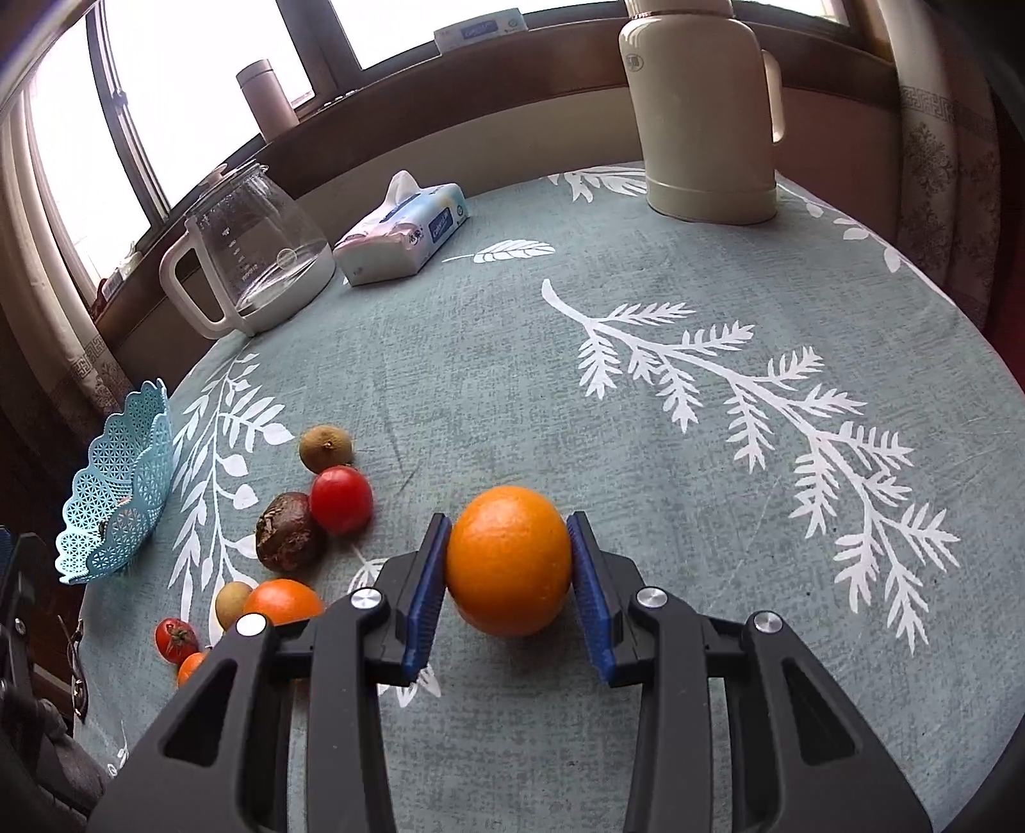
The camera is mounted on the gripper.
> In comparison to the big orange @ (507, 562), how is the red tomato @ (339, 496) placed relative to the camera: closer or farther?
Farther.
> With respect to the camera, is the brownish kiwi-like fruit @ (325, 446) moved farther or closer when it's brought to the big orange @ (507, 562)?
Closer.
> Left or right: in which direction does the brownish kiwi-like fruit @ (325, 446) need to move to be horizontally centred, with the camera kept still?
Right.
> in this photo, which way does the red tomato @ (339, 496) have to slide to end up at the big orange @ (507, 562): right or left?
Right.
